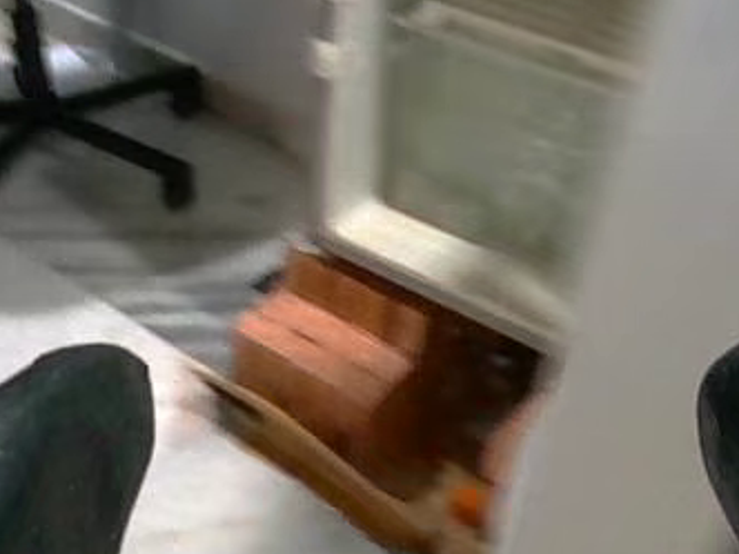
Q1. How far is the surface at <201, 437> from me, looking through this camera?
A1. It's roughly 41.8 inches from the lens.

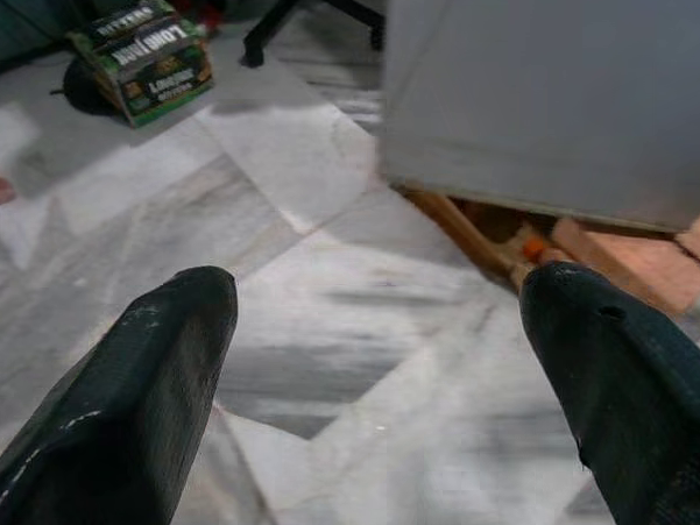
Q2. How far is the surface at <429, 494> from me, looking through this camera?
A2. It's roughly 27.0 inches from the lens.

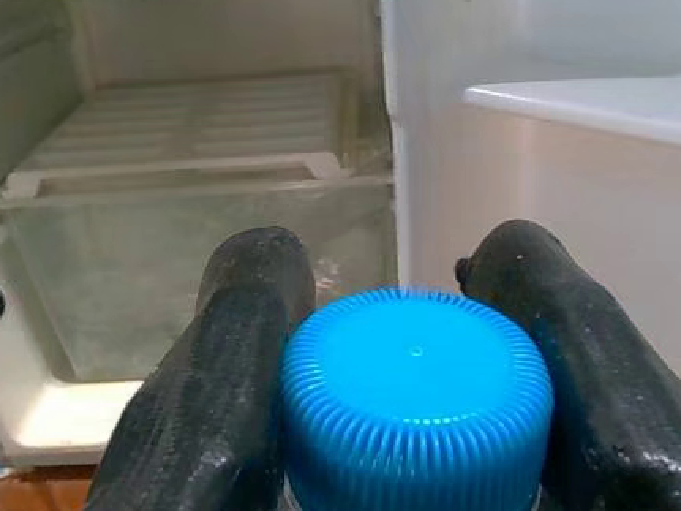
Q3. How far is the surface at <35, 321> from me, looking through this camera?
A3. It's roughly 25.1 inches from the lens.

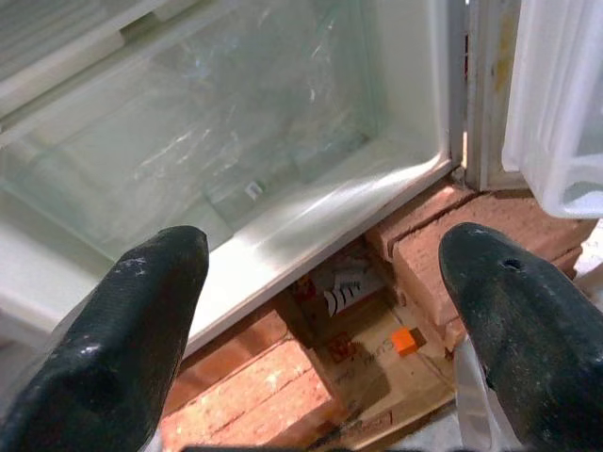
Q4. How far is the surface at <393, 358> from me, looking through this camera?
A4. It's roughly 20.4 inches from the lens.

